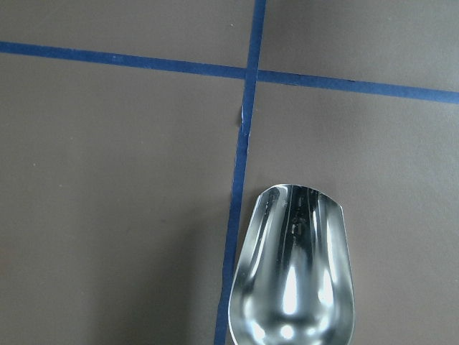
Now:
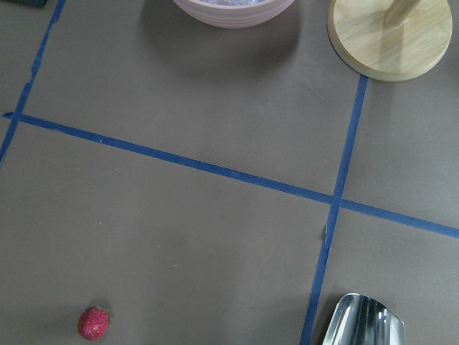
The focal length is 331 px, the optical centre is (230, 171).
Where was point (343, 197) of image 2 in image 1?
[259, 67]
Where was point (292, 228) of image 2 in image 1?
[200, 117]
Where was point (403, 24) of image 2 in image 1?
out of view
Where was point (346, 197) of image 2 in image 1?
[264, 67]
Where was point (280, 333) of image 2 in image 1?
[199, 244]
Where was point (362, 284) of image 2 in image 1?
[293, 172]
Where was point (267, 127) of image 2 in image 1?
out of view
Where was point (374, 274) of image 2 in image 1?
[307, 157]
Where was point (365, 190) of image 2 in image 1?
[287, 54]
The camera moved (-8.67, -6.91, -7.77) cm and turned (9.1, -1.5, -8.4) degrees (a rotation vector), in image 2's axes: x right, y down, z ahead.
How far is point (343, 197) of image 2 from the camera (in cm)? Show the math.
In image 1: (259, 67)
Lens distortion: small
Without the rotation = (259, 67) rotated by (-9.1, 1.5, 8.4) degrees = (277, 128)
Shift in y = 128 − 197 = -69 px
Pixels from centre = 128 − 171 = -43 px
Depth = (focal length × move down − pixels from centre × move ahead) ÷ shift = (331 × (-6.91) − (-43) × (-7.77)) ÷ (-69) = (-2287.21 − 334.11) ÷ (-69) = -2621.32 ÷ (-69) = 38.0 cm
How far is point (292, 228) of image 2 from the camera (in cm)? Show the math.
In image 1: (200, 117)
Lens distortion: small
Without the rotation = (200, 117) rotated by (-9.1, 1.5, 8.4) degrees = (213, 167)
Shift in x = 213 − 292 = -79 px
Pixels from centre = 213 − 230 = -17 px
Depth = (focal length × move right − pixels from centre × move ahead) ÷ shift = (331 × (-8.67) − (-17) × (-7.77)) ÷ (-79) = (-2869.77 − 132.09) ÷ (-79) = -3001.86 ÷ (-79) = 38.0 cm
